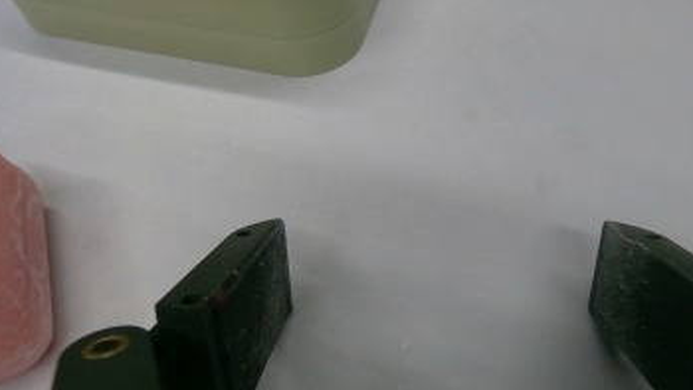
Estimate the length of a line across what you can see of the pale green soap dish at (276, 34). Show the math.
Actual size ≈ 10.3 cm
Opposite edges: (60, 35), (363, 35)
Size in pixels = 363 - 60 = 303 px
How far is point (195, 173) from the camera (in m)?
0.120
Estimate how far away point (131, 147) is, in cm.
12.5
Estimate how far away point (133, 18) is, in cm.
13.2
